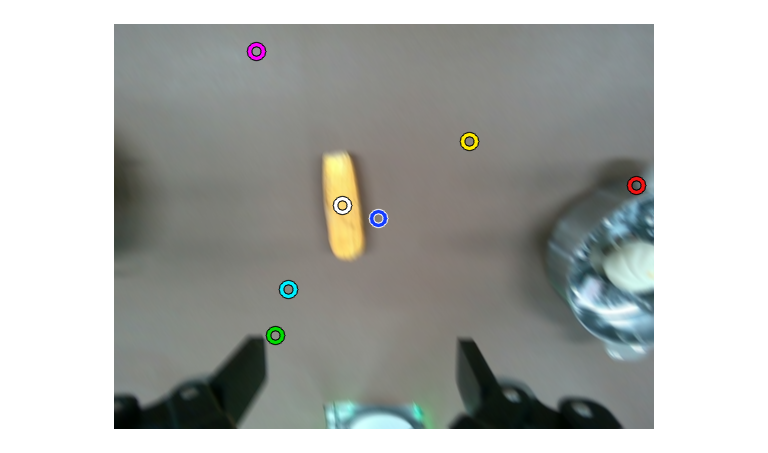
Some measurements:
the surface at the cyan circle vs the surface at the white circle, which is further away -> The surface at the cyan circle, by depth.
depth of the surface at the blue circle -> 51.0 cm from the camera.
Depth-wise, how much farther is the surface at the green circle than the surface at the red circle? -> By about 17.3 cm.
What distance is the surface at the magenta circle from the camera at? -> I'd say 43.6 cm.
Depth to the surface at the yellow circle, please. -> That's 46.2 cm.
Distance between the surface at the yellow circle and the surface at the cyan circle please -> Around 38.2 cm, point to point.
